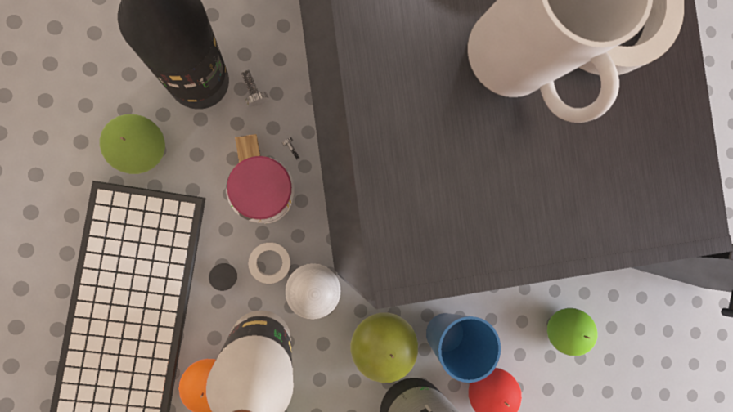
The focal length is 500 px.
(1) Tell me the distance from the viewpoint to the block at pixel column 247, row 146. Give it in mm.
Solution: Roughly 620 mm.
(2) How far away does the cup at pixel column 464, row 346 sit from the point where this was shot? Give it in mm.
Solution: Roughly 656 mm.
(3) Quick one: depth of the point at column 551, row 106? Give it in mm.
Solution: Roughly 373 mm.
